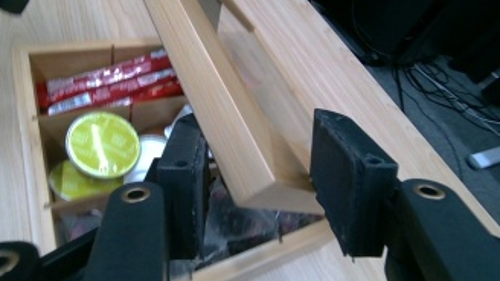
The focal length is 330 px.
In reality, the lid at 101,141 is 5.2 cm wide.
